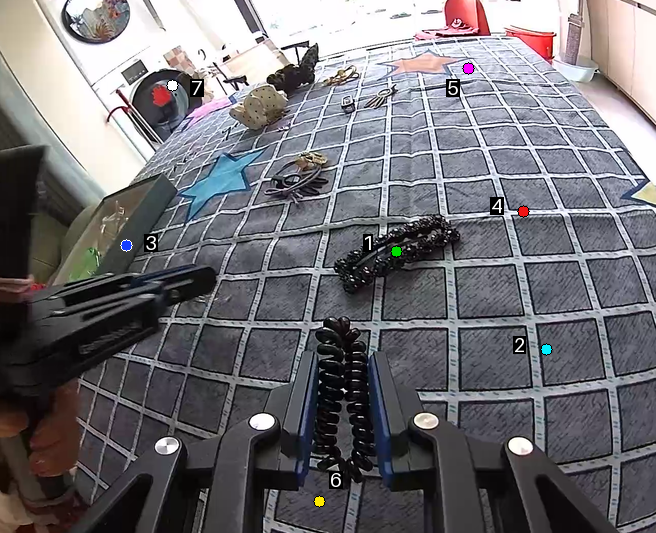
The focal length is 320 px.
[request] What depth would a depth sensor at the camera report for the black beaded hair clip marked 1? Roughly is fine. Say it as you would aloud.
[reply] nineteen centimetres
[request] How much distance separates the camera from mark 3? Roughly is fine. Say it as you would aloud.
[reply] thirty-two centimetres
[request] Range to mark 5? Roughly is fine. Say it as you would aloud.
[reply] thirty-four centimetres
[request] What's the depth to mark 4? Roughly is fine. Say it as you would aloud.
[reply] eighteen centimetres
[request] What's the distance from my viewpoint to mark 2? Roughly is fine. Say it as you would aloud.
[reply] thirteen centimetres
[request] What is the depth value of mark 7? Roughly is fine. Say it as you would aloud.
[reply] one hundred fifty-four centimetres
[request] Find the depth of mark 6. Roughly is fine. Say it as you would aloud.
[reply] twelve centimetres
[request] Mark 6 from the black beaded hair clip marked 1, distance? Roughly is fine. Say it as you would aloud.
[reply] fifteen centimetres
